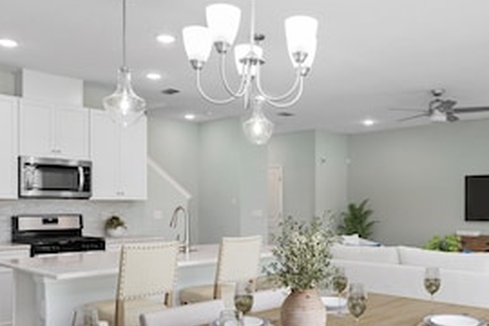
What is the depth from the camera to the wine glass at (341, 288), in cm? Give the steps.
Opposite edges: (339, 267), (342, 307)
Real size across the view ≈ 15.6 cm
Size in the image = √((342 − 339)² + (307 − 267)²) = 40 px
Focal length ≈ 520 px
Depth = focal length × real size / size in the image = 520 × 15.6 / 40 = 202.8 cm
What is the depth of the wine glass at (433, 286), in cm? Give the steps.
Opposite edges: (433, 267), (433, 300)
Real size across the view ≈ 14.3 cm
Size in the image = 300 − 267 = 33 px
Depth = focal length × real size / size in the image = 520 × 14.3 / 33 = 225.3 cm
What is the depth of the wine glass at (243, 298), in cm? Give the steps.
Opposite edges: (245, 279), (243, 316)
Real size across the view ≈ 13.0 cm
Size in the image = √((245 − 243)² + (316 − 279)²) = 37 px
Depth = focal length × real size / size in the image = 520 × 13.0 / 37 = 182.7 cm
